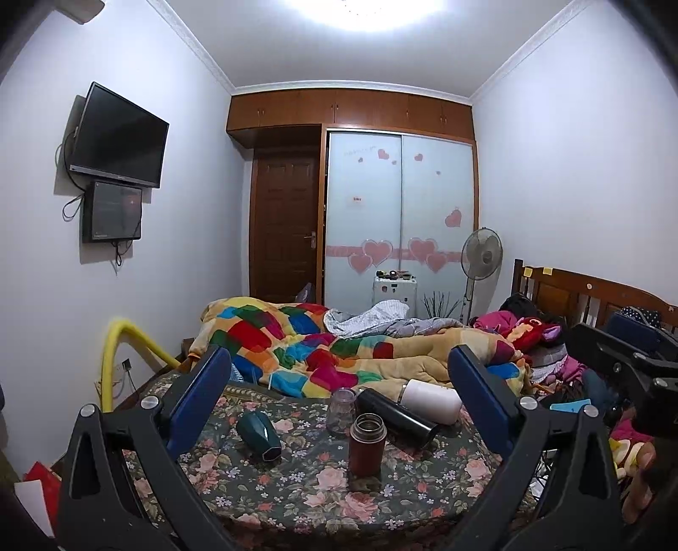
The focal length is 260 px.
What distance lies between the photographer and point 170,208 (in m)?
1.552

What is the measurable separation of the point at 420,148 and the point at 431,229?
82.0cm

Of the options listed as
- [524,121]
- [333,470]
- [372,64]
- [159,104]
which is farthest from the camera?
[372,64]

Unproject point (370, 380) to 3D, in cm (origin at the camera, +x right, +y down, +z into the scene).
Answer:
(10.8, 37.2, 84.7)

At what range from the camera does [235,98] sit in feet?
7.236

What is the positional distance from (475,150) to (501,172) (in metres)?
0.565

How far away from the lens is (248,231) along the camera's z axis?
303.7 centimetres

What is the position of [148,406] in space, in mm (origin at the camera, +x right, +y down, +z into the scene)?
(-67, 47, 65)

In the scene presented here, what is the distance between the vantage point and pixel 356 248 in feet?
7.994

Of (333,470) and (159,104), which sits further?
(159,104)

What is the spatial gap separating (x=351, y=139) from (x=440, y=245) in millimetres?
1351

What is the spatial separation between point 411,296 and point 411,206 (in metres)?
0.873

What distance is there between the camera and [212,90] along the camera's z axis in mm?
1777

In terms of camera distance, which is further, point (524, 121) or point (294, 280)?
point (294, 280)

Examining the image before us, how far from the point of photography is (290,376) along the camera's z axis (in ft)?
2.746

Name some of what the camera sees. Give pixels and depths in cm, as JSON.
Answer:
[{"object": "teal cup", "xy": [259, 435], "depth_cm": 39.5}, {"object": "black bottle", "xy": [396, 418], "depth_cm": 45.9}, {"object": "white cylinder", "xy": [432, 401], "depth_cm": 48.4}, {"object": "floral tablecloth", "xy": [297, 488], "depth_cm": 33.1}, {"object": "brown flask", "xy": [367, 445], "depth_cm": 34.1}, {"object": "patchwork quilt", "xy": [318, 343], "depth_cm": 107.9}]

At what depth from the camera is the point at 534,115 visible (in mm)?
1199

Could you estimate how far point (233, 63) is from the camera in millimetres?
1652
